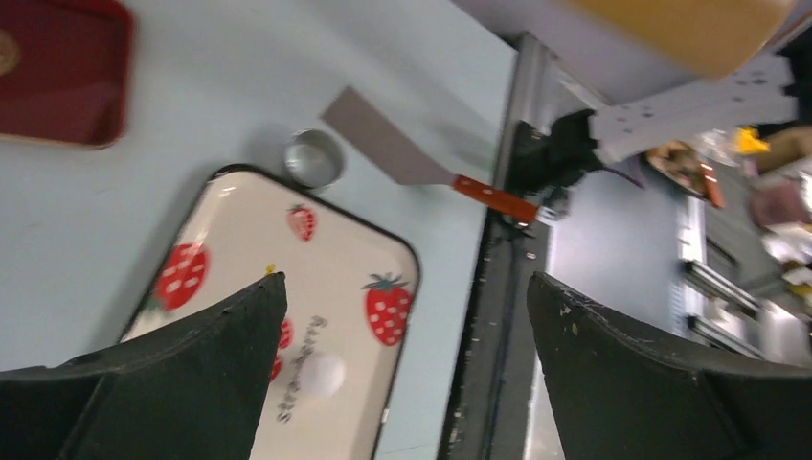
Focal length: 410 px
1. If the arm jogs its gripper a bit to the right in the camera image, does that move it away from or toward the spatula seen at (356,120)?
away from
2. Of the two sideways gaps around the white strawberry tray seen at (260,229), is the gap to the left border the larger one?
no
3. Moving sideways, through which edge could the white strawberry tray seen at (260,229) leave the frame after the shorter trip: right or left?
left
